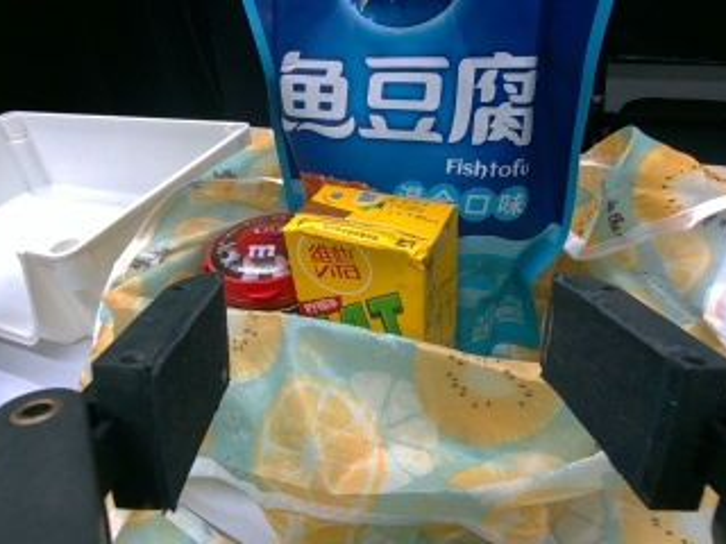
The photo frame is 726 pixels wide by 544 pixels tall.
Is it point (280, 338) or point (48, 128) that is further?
point (48, 128)

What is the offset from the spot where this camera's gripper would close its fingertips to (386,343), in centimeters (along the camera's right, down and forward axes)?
(0.4, 1.6, 5.6)

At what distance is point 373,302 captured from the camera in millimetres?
206

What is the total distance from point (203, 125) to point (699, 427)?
0.399m

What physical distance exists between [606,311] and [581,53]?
13.4 centimetres

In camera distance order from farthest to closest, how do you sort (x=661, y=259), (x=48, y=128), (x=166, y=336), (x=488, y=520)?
(x=48, y=128) > (x=661, y=259) > (x=488, y=520) > (x=166, y=336)

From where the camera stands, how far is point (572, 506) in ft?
0.567

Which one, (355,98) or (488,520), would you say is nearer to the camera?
(488,520)

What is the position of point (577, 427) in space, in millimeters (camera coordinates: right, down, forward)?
(68, 50, 159)

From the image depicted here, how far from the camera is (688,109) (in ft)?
3.445

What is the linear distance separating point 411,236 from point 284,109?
0.097 meters

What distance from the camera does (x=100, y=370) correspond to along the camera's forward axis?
6.5cm

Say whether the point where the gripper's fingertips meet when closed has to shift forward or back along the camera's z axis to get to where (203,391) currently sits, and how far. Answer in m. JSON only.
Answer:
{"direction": "back", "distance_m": 0.029}

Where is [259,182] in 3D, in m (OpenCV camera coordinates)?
(-0.061, -0.053, 0.289)

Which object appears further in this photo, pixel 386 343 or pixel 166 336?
pixel 386 343

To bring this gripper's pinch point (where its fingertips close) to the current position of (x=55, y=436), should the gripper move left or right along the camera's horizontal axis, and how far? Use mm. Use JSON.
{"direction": "left", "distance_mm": 41}

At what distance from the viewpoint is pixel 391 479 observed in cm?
15.5

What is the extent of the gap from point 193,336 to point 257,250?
0.561 ft

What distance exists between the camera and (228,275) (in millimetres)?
237

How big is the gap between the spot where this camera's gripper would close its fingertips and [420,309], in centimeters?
8.5

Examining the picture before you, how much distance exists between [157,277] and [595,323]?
0.665 ft

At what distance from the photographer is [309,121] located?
23.1 centimetres

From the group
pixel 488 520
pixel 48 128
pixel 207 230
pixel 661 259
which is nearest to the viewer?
pixel 488 520

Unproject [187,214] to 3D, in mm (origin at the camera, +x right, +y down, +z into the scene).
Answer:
(-100, -33, 276)

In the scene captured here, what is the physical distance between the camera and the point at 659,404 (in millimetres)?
73

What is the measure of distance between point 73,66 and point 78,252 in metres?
1.437

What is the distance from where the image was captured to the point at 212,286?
9.3cm
